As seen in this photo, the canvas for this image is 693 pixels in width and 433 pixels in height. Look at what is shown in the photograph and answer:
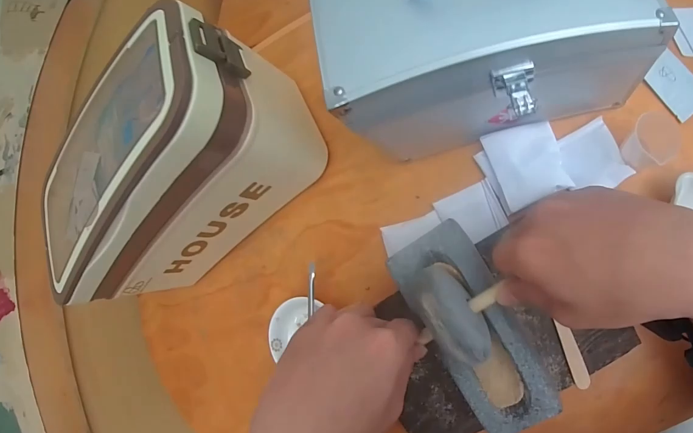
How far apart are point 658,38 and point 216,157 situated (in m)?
0.316

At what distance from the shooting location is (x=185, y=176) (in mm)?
267

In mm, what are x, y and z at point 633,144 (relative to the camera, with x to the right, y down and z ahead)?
(256, -80, 268)

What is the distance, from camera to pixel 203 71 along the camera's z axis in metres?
0.238

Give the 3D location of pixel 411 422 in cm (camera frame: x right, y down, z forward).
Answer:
(5.3, 19.0, 30.6)

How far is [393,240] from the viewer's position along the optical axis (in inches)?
14.05

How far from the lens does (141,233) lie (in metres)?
0.294

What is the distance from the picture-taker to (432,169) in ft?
1.171

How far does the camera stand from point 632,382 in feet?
0.812

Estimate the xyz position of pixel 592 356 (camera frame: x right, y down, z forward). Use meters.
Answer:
(0.198, 0.112, 0.240)

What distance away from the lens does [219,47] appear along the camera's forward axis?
0.854 feet

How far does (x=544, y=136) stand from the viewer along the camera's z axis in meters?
0.300

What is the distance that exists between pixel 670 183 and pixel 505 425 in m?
0.262

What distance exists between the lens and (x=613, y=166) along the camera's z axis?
27.1 centimetres
